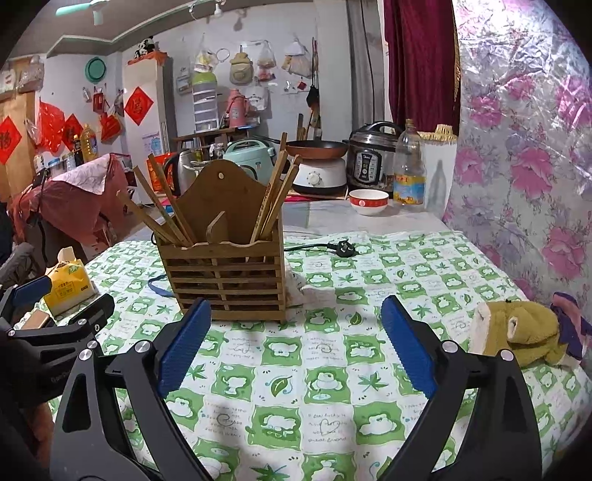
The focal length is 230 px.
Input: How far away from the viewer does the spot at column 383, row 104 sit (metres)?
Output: 1.884m
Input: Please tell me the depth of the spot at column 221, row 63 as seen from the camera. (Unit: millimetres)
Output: 1780mm
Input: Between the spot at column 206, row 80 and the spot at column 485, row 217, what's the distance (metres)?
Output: 2.219m
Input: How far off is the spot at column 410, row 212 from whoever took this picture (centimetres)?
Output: 64.7cm
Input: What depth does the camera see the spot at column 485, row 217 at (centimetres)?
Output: 43.3cm
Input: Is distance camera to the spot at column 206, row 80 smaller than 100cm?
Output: nope
